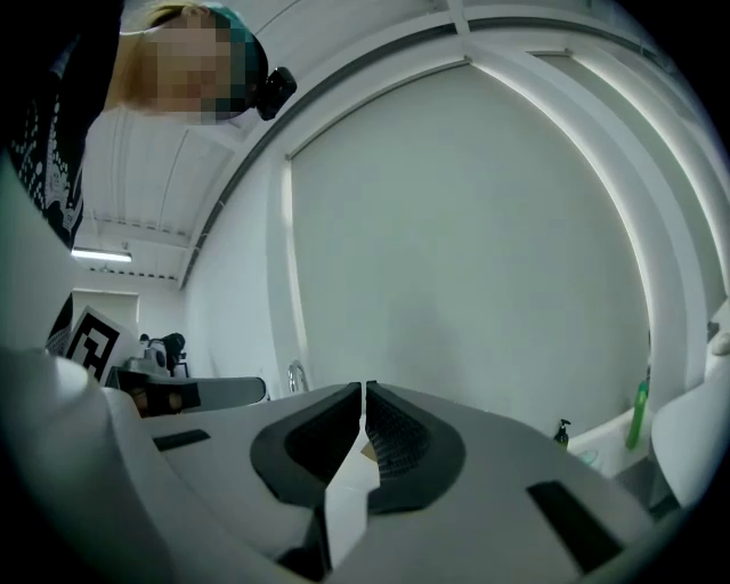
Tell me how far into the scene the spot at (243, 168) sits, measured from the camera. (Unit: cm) 123.6 cm
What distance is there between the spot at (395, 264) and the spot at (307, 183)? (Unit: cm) 85.1 cm
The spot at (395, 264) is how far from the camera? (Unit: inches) 25.4 in
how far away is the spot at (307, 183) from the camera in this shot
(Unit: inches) 38.6 in
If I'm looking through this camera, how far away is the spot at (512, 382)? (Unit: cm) 41.1 cm
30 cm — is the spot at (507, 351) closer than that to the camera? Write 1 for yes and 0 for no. 0
